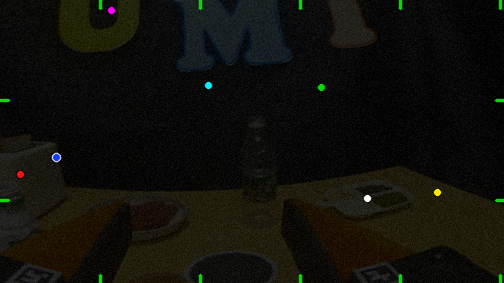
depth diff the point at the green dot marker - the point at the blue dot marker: 12.0 inches
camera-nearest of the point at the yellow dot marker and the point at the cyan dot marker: the point at the yellow dot marker
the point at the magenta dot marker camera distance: 30.4 inches
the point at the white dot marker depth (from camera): 22.6 inches
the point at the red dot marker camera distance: 17.9 inches
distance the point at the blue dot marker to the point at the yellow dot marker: 33.7 inches
